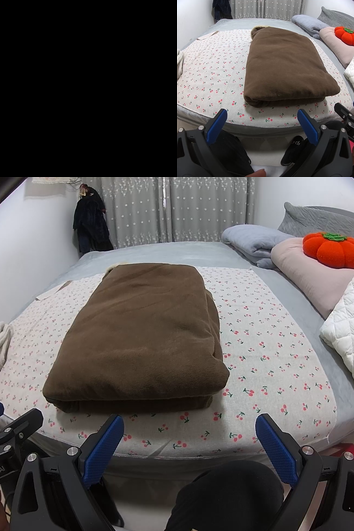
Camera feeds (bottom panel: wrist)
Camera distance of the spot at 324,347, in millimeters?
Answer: The camera is 260 mm from the spot at 324,347.
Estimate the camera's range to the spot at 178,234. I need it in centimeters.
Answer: About 181.3 cm.
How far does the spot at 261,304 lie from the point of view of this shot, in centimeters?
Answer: The camera is 36.2 cm from the spot at 261,304.
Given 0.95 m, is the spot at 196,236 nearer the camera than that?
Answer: No
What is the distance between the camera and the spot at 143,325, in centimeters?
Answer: Close to 19.4 cm.
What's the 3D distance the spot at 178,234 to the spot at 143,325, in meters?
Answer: It's about 2.232 m.
